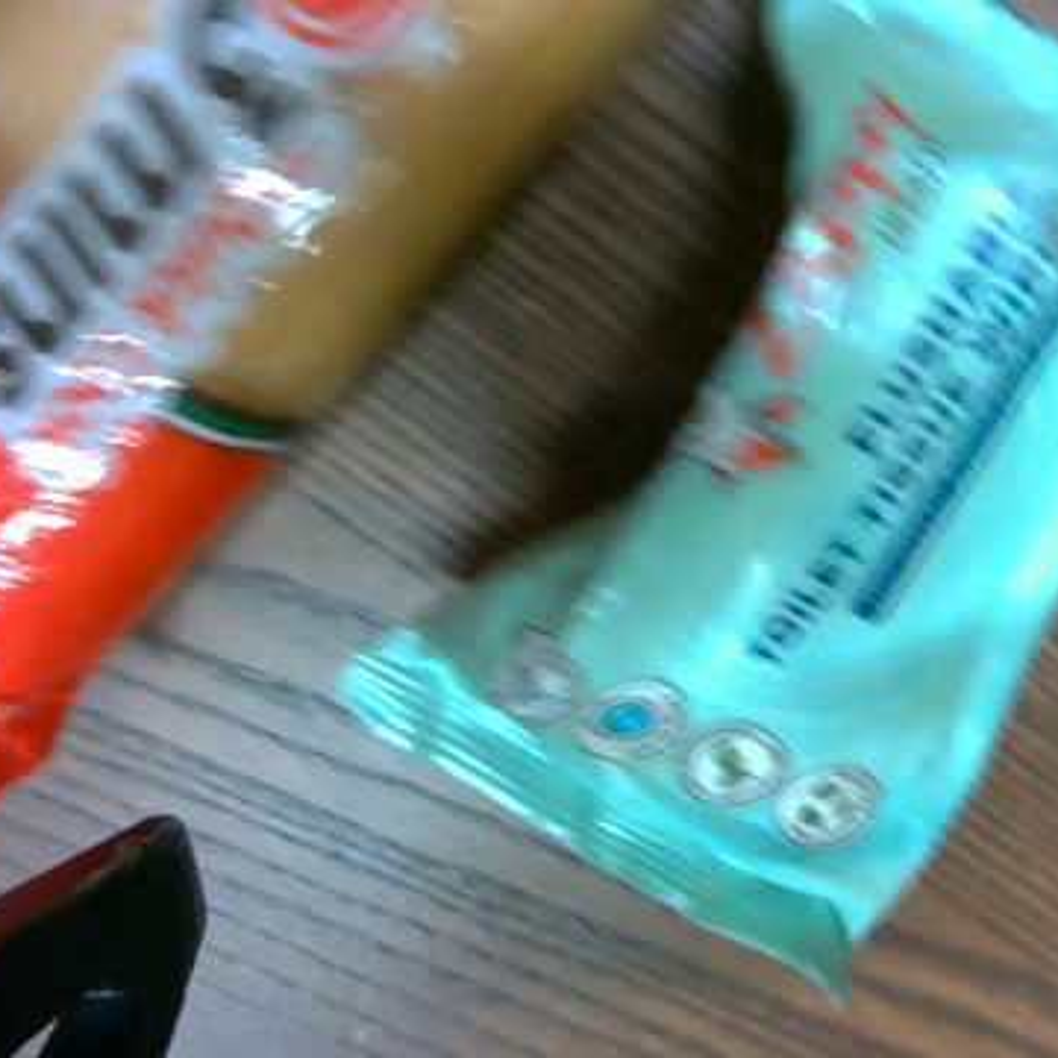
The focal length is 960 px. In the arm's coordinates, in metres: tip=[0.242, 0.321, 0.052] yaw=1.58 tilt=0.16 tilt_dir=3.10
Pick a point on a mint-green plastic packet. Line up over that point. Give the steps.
Mint-green plastic packet: pixel (712, 686)
Going straight down, the gripper lands at: (654, 643)
Error right in the picture ~ 0.007 m
Error up in the picture ~ 0.012 m (as if seen from straight overhead; perspective puts the point's pixel below the landing spot)
Picture right, in the arm's axes = (cos(yaw), sin(yaw)) = (cos(1.58), sin(1.58)) = (-0.009, 1.000)
Picture up, in the arm's axes = (-sin(yaw), cos(yaw)) = (-1.000, -0.009)
Move = error right * picture right + error up * picture up = 0.007 * (-0.009, 1.000) + 0.012 * (-1.000, -0.009) = (-0.012, 0.007) m
Goal = tip + move = (0.242, 0.321) + (-0.012, 0.007) = (0.230, 0.328) m
Length of the move = sqrt((-0.012)**2 + 0.007**2) = 0.014 m
Lined up before moving (within 0.02 m)? 0.014 < 0.02, so yes
